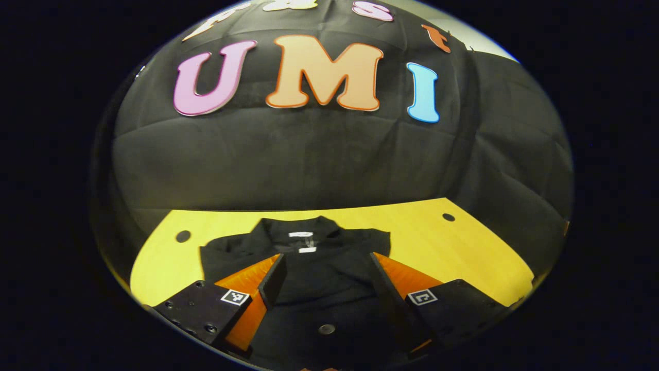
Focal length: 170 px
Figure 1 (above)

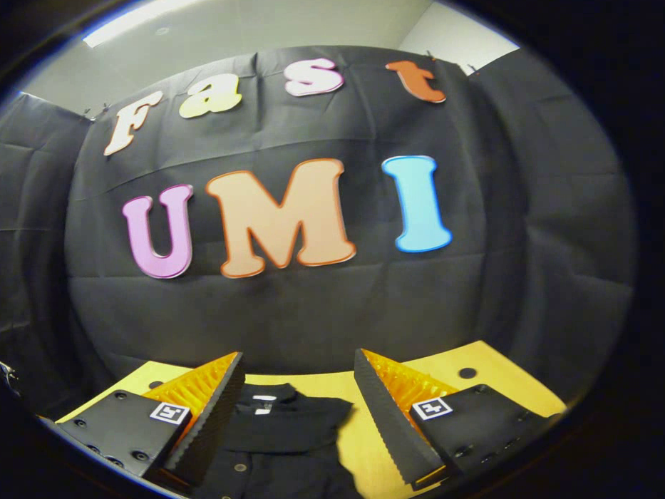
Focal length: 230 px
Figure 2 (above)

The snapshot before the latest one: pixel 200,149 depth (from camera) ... 35.4 cm
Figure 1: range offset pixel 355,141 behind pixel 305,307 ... 26.2 cm
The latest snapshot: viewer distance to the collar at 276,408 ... 38.4 cm
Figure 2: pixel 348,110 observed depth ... 61.3 cm
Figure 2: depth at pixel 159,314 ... 55.1 cm
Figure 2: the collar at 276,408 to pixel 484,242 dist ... 78.8 cm
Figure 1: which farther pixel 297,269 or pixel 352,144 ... pixel 352,144
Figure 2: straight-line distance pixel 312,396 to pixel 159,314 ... 53.2 cm
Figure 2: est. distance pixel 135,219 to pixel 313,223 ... 56.5 cm
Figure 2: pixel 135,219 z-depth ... 53.8 cm
